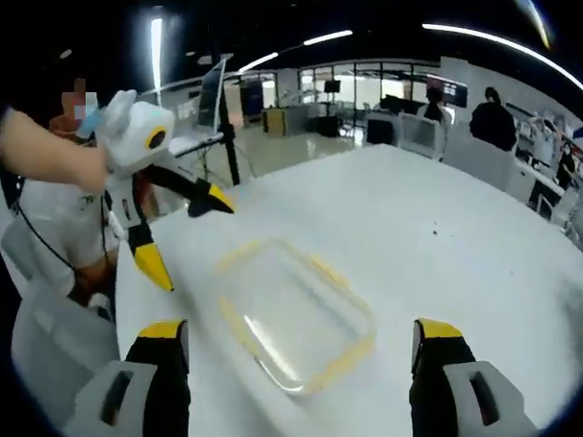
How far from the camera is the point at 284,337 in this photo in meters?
0.215

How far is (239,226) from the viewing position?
41.9 centimetres

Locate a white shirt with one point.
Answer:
[55, 230]

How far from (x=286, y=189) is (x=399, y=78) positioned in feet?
17.375

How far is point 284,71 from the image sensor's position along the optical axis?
15.428ft

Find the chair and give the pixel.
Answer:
(55, 355)

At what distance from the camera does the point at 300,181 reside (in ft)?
1.940

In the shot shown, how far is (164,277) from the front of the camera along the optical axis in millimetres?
153

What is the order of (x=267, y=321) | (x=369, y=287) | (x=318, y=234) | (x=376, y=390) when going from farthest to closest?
1. (x=318, y=234)
2. (x=369, y=287)
3. (x=267, y=321)
4. (x=376, y=390)

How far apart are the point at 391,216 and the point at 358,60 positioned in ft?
18.393

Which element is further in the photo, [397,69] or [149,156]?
[397,69]

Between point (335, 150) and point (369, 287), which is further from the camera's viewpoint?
point (335, 150)

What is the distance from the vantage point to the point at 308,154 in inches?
134.75

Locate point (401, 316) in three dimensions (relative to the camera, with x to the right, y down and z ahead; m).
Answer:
(0.144, 0.128, 0.217)

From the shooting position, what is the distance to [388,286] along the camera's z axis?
10.29 inches

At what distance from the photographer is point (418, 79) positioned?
3.312 meters

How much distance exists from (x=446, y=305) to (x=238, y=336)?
0.965 ft

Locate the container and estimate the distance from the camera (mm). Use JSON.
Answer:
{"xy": [295, 312], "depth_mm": 244}

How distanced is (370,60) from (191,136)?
5.407 m

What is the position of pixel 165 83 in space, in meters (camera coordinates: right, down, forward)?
(-3.401, -3.689, 3.794)
